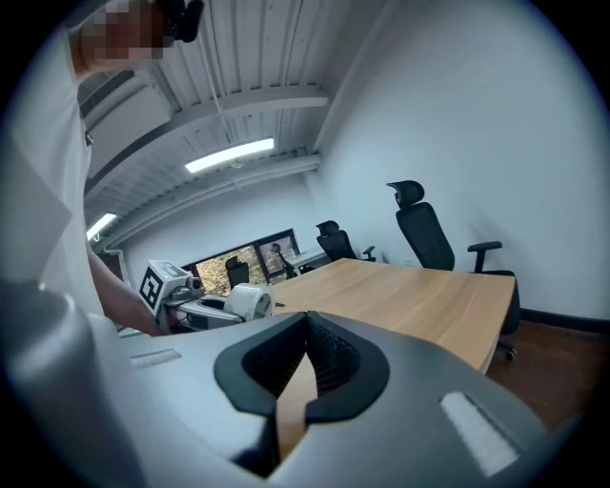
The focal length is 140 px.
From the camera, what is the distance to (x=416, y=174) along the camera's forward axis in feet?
3.371

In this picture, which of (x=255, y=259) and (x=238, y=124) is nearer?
(x=238, y=124)

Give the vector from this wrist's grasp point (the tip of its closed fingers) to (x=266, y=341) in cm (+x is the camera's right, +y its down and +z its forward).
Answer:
(-1.4, -0.1, -4.2)

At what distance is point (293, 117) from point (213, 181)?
5.637ft

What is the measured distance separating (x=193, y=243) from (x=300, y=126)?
3104 mm

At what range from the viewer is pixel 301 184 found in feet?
10.006

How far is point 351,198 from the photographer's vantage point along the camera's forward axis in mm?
2046

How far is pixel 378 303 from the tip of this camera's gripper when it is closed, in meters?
0.443

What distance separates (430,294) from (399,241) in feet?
4.294

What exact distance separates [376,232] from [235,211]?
2.653 m

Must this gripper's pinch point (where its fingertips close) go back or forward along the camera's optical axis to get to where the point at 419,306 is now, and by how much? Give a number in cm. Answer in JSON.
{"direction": "forward", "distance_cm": 22.4}

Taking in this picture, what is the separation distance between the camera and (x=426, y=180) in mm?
955

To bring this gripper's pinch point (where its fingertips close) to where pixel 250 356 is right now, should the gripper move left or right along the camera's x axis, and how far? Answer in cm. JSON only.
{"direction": "left", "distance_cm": 2.0}

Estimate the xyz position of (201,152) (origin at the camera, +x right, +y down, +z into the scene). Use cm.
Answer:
(-169.4, -144.3, 179.2)

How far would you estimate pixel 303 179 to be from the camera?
3.056m

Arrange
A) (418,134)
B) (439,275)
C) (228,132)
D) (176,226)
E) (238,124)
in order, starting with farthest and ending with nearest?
(176,226), (238,124), (228,132), (418,134), (439,275)

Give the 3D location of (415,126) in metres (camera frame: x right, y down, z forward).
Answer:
(0.873, -0.937, 0.815)

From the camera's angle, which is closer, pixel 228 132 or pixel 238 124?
pixel 228 132

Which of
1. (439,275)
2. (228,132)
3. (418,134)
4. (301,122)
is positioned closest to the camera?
(439,275)

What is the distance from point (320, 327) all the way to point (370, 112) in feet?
6.054

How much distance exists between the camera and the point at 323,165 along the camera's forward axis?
2456mm

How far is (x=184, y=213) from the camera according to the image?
253.0 centimetres

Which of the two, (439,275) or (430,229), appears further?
(430,229)

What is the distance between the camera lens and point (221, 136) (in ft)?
5.588

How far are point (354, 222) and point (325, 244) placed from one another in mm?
712

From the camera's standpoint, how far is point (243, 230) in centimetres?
284.2

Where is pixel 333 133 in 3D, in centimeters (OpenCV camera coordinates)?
(38.1, -158.8, 181.9)
